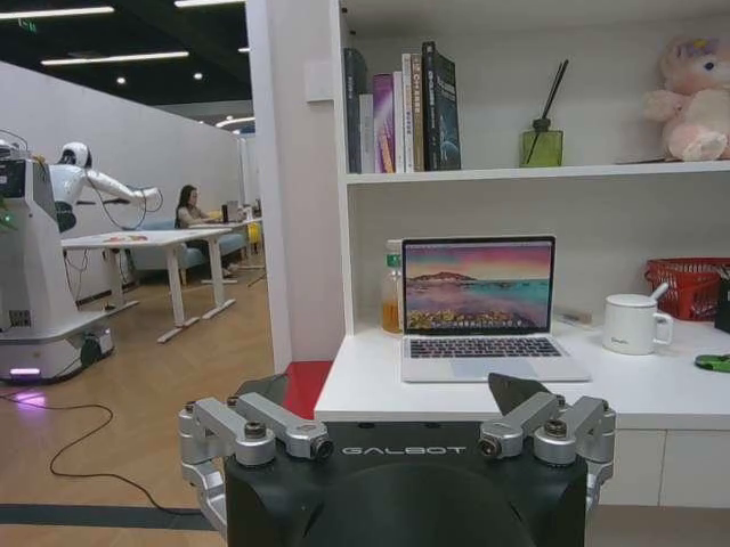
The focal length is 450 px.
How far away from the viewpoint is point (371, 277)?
20.3 cm

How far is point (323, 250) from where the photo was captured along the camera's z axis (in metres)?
0.218

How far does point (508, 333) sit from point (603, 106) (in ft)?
0.338

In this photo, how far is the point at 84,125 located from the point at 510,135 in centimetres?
86.6

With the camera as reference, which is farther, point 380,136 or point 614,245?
point 614,245

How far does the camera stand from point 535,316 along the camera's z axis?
0.163 m

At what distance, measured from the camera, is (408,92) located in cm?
15.7

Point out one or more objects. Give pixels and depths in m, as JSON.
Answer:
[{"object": "laptop", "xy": [479, 309], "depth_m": 0.165}]

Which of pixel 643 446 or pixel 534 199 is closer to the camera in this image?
pixel 643 446

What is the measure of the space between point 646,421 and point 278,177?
0.176 meters

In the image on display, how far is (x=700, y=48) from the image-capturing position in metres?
0.165

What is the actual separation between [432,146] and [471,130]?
0.132ft

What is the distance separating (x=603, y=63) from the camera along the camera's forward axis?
7.07 inches

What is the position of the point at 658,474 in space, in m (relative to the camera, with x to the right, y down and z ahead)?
(0.076, 0.052, 0.117)

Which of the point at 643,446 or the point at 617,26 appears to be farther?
the point at 617,26

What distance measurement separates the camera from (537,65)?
0.182 meters

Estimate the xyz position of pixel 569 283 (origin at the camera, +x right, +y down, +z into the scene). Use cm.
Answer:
(8.9, 0.2, 19.6)

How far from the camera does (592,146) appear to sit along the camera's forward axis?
18.6cm
